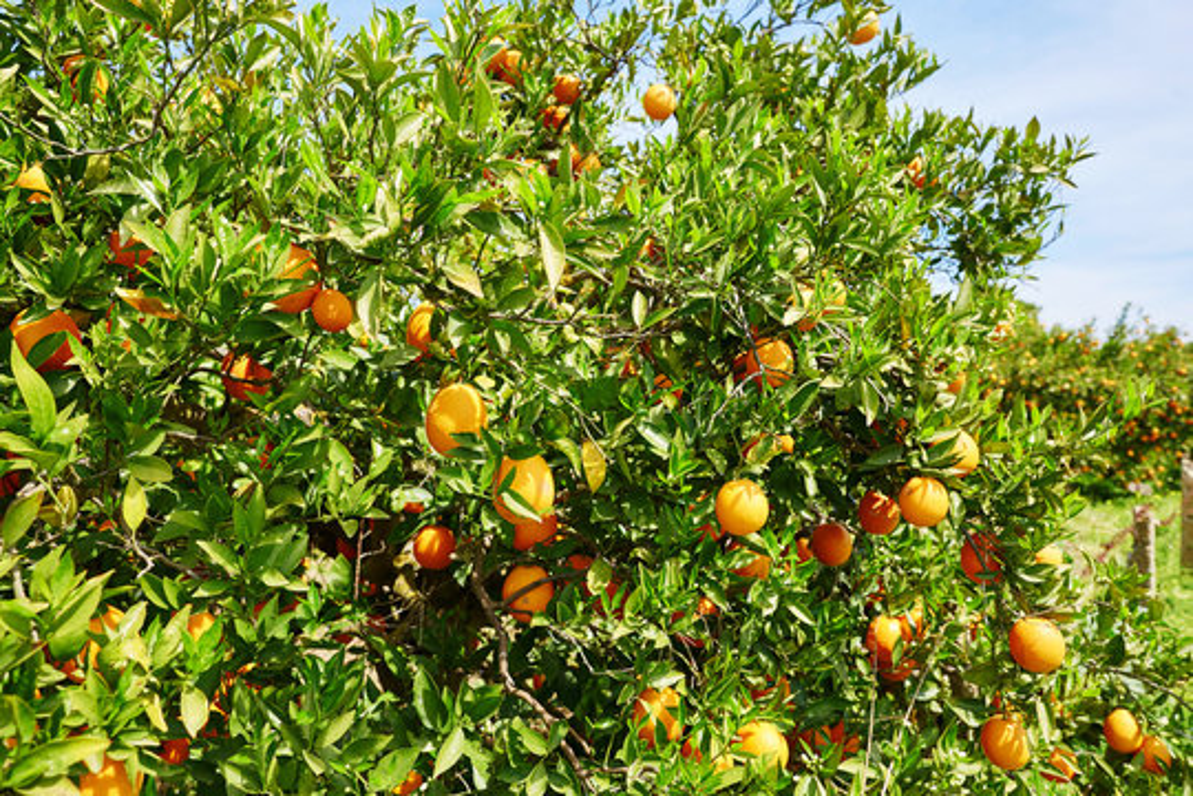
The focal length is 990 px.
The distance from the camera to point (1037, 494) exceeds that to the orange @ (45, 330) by 16.9 cm.
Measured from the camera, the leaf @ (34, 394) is 92.4 cm away.
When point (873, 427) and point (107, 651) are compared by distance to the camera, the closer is point (107, 651).
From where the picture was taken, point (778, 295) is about 114.1 cm away.
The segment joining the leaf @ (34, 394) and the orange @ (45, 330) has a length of 15.1 cm.
